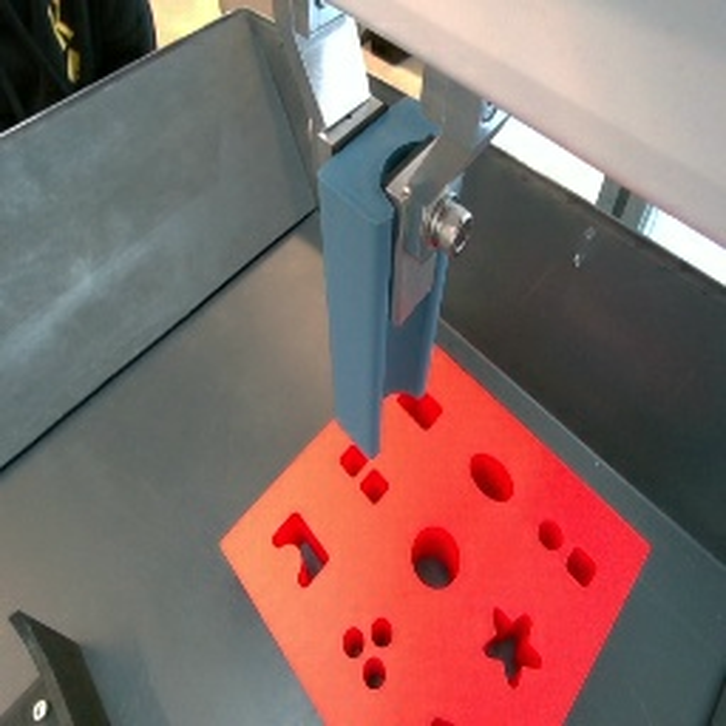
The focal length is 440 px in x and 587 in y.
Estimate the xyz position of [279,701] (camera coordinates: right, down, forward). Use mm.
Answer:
(-57, 193, 332)

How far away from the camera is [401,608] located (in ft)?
1.025

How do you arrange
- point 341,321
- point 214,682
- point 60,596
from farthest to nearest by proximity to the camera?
point 60,596, point 214,682, point 341,321

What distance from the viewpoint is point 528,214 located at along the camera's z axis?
0.375 meters

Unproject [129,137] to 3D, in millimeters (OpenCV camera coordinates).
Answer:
(-252, -188, 489)

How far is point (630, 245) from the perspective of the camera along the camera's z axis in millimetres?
325

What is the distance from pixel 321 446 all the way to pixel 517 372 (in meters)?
0.214

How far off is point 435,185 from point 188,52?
528 mm

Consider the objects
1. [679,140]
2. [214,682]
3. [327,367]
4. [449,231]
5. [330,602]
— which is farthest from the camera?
[327,367]

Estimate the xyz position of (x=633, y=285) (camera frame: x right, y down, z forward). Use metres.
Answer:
(0.212, -0.044, 0.333)

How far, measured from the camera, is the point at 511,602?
0.310m

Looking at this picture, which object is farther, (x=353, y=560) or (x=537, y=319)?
(x=537, y=319)

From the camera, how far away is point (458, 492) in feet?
1.149

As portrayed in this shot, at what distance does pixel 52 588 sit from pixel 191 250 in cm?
29.0

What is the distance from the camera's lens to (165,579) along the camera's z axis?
14.88 inches

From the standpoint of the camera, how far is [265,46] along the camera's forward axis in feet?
1.832

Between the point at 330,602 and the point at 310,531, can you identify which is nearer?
the point at 330,602

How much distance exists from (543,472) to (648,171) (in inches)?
12.76

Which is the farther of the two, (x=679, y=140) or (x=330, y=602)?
(x=330, y=602)

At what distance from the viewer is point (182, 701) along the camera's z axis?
335mm

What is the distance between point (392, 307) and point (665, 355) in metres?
0.302

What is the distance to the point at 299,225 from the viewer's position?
58.4cm

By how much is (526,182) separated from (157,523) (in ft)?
1.293
